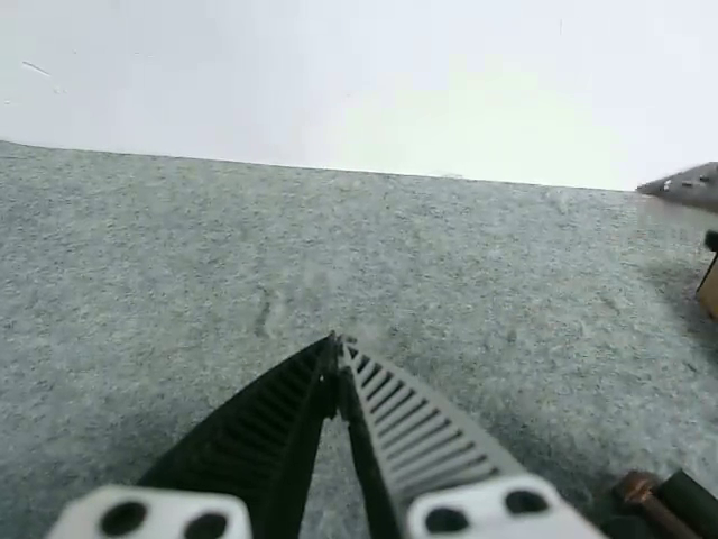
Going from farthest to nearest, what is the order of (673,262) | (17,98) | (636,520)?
(17,98) > (673,262) > (636,520)

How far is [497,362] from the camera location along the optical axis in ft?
0.936

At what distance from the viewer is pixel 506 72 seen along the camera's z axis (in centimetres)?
41.1

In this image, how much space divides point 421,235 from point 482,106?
0.132m

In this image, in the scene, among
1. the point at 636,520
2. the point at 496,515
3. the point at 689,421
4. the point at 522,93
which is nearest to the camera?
the point at 496,515

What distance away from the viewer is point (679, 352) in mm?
298

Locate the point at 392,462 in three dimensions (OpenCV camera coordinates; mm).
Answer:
(6, 33, 88)

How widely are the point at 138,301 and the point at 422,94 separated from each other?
27.7 centimetres

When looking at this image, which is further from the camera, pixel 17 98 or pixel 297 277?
pixel 17 98

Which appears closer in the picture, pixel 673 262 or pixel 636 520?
pixel 636 520

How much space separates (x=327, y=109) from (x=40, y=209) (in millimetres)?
244

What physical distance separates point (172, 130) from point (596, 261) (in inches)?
14.90

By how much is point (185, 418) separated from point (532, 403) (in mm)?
175

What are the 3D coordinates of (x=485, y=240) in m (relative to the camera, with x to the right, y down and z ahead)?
(0.097, -0.022, 0.386)

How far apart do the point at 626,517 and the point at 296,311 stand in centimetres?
19.7

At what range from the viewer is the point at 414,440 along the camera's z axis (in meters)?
0.093

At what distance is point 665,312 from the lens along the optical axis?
12.84 inches

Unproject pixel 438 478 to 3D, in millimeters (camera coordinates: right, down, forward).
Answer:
(13, 34, 83)

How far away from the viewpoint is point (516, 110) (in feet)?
1.408

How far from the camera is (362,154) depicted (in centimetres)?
46.6

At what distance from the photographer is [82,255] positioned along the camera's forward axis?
35.1 centimetres

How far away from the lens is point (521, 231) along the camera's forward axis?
39.8cm

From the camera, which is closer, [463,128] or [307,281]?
[307,281]
